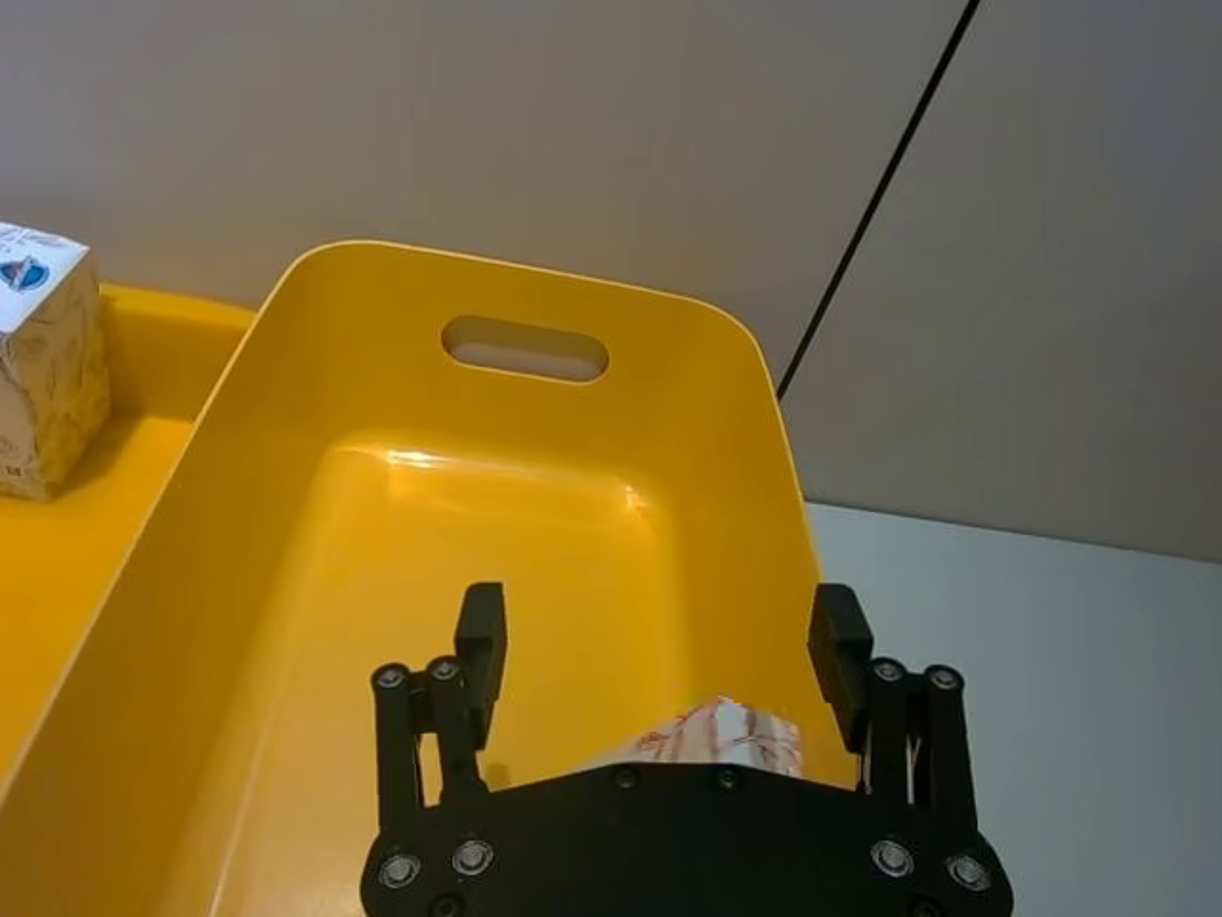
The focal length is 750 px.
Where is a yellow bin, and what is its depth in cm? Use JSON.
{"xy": [430, 425], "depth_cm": 38.9}
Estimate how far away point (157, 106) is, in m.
0.283
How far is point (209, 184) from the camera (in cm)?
30.5
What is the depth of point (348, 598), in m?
0.333
